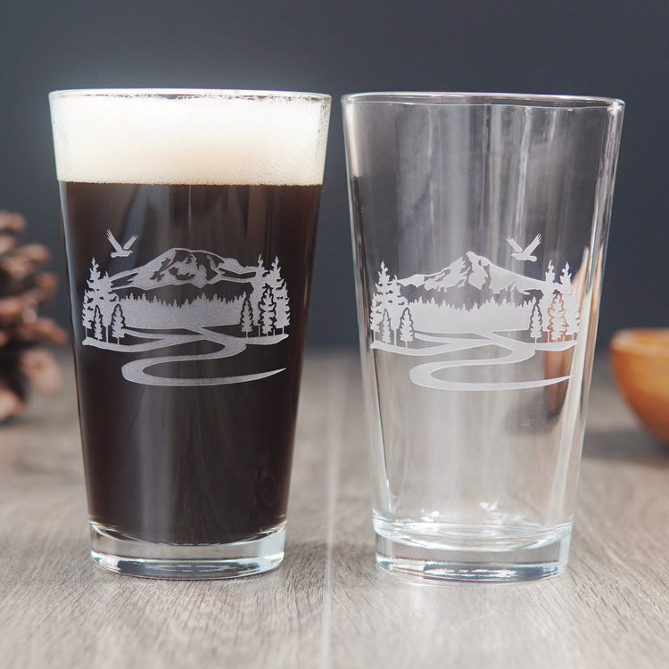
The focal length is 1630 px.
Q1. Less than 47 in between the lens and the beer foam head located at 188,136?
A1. yes

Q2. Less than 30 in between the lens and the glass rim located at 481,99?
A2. yes

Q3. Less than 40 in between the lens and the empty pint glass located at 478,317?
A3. yes

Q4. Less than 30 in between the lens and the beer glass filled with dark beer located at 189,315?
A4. yes

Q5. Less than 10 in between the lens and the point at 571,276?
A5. no

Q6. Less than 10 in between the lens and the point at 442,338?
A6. no

